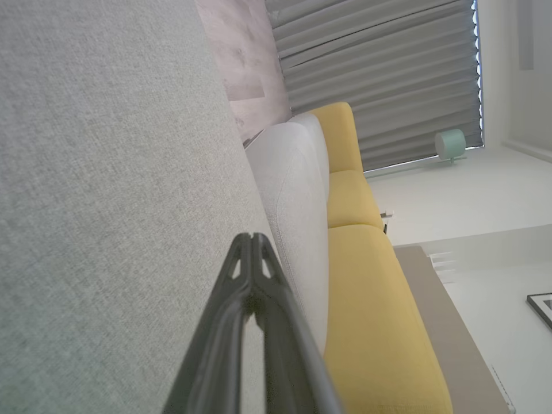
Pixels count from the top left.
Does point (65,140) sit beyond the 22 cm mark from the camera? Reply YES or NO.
NO.
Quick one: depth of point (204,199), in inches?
About 8.8 in.
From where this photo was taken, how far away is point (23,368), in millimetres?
About 86 mm.
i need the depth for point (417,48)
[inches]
About 126.4 in.
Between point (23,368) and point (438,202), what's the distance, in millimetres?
About 2779 mm.
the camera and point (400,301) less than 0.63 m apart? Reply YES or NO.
NO.
